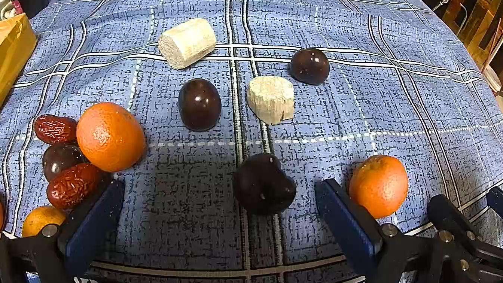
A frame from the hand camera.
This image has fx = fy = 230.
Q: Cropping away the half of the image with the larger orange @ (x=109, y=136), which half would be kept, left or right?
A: right
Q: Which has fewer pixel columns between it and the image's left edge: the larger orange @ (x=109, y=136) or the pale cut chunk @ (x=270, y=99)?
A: the larger orange
